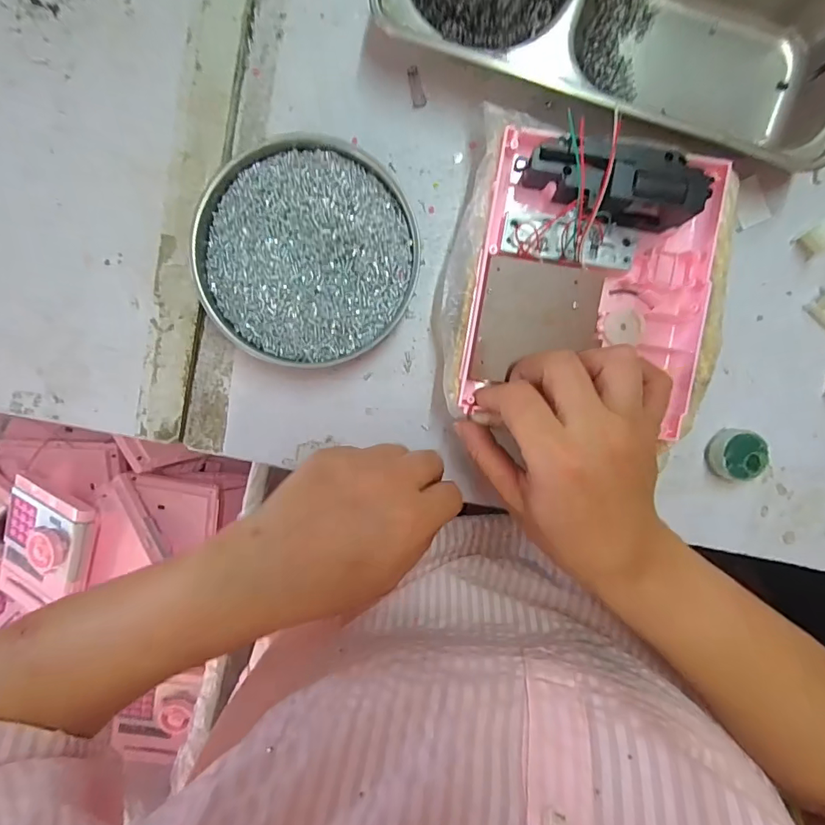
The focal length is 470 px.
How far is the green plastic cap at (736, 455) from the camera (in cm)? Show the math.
Endpoints: (703, 455), (769, 455)
Actual size ≈ 4.3 cm
Apparent size = 769 − 703 = 66 px
Depth = focal length × actual size ÷ apparent size = 470 × 4.3 ÷ 66 = 30.6 cm
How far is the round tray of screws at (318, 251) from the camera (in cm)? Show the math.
Endpoints: (304, 134), (304, 368)
Actual size ≈ 14.9 cm
Apparent size = 368 − 134 = 234 px
Depth = focal length × actual size ÷ apparent size = 470 × 14.9 ÷ 234 = 29.9 cm
